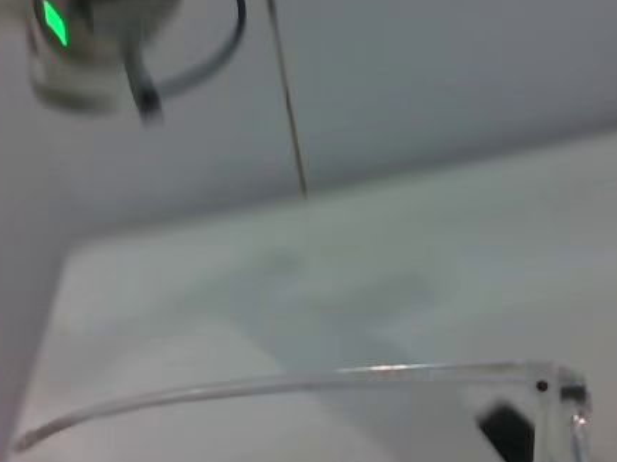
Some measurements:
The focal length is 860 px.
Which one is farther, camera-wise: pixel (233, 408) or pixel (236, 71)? pixel (236, 71)
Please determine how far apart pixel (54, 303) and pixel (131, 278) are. 6.5 cm
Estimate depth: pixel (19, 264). 82.0 cm
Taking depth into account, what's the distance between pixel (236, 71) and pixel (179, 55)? 5.0 cm
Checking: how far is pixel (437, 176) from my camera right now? 83.5 cm
